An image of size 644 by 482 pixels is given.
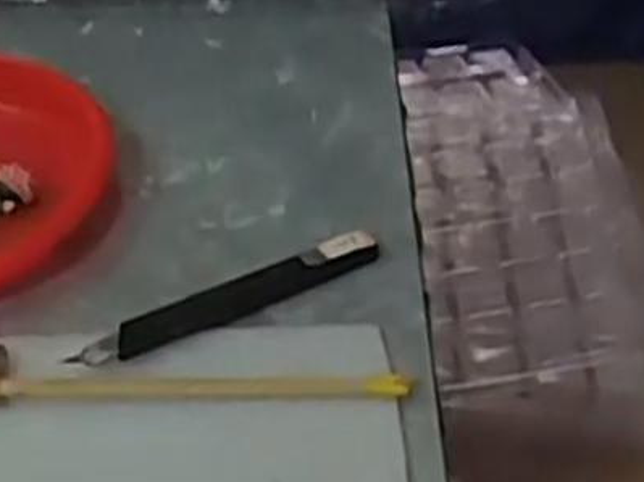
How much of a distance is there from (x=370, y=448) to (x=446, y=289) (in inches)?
20.59

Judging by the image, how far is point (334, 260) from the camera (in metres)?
0.49

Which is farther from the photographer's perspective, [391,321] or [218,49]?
[218,49]

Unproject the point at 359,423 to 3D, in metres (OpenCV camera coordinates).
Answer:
(0.013, 0.068, 0.434)

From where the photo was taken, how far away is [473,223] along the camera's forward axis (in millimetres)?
972

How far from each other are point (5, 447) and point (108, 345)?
0.06 metres

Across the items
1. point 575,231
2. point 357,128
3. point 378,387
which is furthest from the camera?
point 575,231

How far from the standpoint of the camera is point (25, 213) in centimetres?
50.9

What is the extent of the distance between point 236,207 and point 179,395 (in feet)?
1.06

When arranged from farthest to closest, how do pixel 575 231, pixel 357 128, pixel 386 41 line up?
pixel 575 231 → pixel 386 41 → pixel 357 128

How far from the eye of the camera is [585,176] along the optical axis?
3.420ft

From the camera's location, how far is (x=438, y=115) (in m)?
1.09

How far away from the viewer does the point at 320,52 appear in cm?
65.1

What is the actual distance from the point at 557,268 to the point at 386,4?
0.35 metres

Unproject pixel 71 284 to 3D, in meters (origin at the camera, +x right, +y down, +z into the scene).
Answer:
(-0.105, 0.018, 0.478)

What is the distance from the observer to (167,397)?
43.3 cm

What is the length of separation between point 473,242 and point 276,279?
1.690 ft

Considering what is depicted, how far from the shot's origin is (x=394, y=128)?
0.58 m

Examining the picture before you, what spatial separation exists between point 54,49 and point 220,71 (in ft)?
0.33

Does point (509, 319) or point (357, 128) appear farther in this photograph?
point (509, 319)

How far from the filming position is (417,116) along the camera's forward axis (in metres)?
1.08

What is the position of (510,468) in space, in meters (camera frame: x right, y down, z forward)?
(0.141, 0.171, 0.896)

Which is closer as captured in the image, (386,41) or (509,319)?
(386,41)
